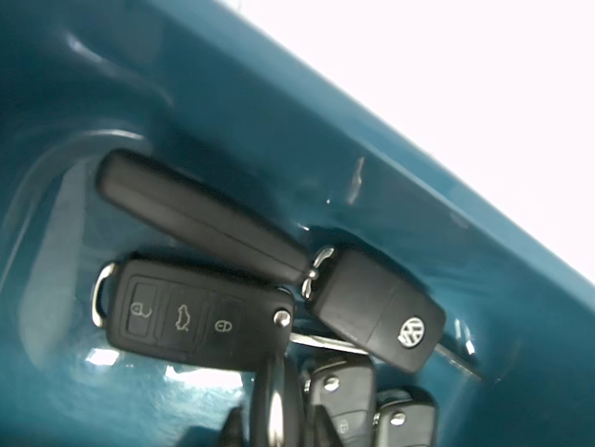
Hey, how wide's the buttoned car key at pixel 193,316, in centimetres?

3.2 centimetres

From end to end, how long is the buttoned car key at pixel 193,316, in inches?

2.8 inches

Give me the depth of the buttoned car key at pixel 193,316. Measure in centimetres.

9.7 centimetres

